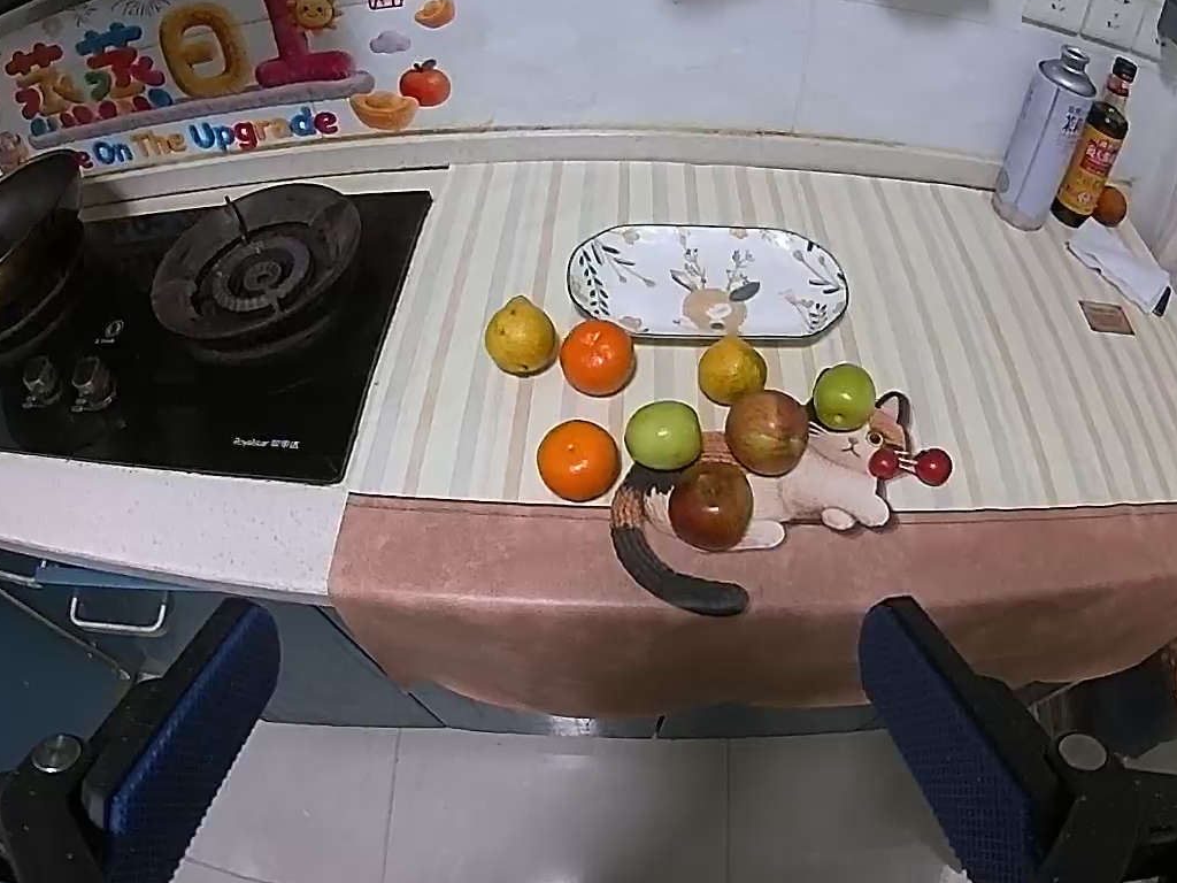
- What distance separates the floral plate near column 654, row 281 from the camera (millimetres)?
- 698 mm.
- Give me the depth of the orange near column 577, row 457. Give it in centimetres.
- 53.9 cm.
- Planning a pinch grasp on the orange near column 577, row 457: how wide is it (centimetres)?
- 6.6 cm.
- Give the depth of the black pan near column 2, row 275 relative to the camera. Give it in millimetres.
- 611 mm.
